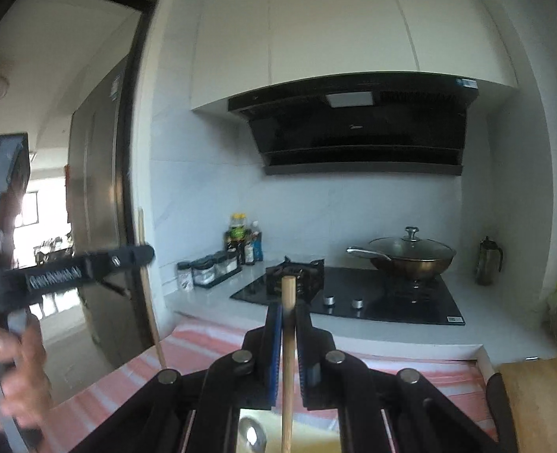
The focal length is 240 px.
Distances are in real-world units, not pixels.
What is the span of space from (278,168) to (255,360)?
107.2cm

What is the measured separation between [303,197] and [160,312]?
2.656 ft

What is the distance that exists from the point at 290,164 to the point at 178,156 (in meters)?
0.49

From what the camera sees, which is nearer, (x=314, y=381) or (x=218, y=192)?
(x=314, y=381)

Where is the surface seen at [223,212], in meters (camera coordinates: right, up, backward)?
(-0.268, 0.072, -1.164)

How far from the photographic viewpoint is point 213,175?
1087 mm

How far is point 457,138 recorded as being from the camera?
684 millimetres

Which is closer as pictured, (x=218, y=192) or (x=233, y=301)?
(x=233, y=301)

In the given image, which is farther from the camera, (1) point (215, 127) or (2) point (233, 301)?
(1) point (215, 127)

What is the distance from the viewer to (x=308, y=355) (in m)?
0.08

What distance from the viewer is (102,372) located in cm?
117.7

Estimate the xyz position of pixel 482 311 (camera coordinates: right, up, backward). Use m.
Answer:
(0.639, -0.253, -0.517)

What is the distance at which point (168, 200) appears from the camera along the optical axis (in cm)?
84.3

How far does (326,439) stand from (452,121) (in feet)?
3.23

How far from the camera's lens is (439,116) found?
2.204ft

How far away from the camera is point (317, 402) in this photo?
0.205ft

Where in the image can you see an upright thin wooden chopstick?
[288, 386]

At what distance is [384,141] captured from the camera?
2.722 ft
